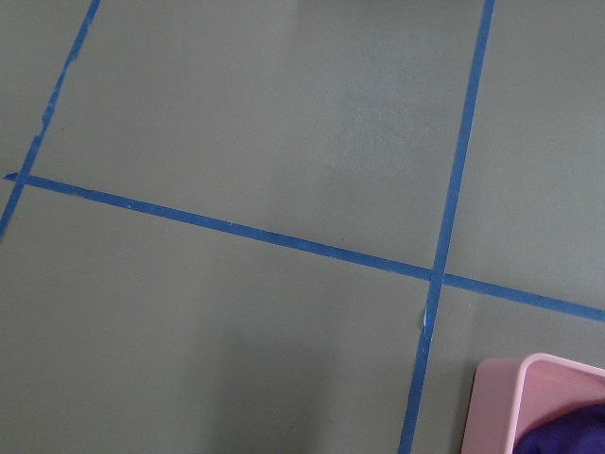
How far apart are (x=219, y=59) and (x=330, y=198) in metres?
0.18

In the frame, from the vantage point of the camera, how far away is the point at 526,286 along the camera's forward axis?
37.6 cm

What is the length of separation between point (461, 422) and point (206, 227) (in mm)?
273

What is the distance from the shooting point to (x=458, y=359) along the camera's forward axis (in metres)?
0.36

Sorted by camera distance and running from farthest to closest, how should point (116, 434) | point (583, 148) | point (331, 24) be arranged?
1. point (331, 24)
2. point (583, 148)
3. point (116, 434)

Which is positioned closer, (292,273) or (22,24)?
(292,273)

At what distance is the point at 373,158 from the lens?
40.7 cm

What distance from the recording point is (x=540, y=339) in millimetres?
366

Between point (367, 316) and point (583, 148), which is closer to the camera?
point (367, 316)

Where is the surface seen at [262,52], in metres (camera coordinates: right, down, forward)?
(-0.041, -0.173, 0.437)

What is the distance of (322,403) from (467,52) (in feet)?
1.16

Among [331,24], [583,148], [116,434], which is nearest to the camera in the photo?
[116,434]

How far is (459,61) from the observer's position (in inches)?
16.74

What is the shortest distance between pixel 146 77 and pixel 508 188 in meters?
0.36

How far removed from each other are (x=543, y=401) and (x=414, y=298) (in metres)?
0.13

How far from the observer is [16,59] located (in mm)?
449

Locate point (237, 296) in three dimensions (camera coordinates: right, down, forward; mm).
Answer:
(-58, 62, 385)

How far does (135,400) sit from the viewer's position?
36.8 cm

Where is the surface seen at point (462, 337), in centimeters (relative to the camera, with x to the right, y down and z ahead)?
(13.4, 9.4, 36.9)

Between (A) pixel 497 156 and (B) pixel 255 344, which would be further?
(A) pixel 497 156

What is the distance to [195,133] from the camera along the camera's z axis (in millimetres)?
421

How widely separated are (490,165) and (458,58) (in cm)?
11.3

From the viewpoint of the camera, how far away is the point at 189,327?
0.38 meters
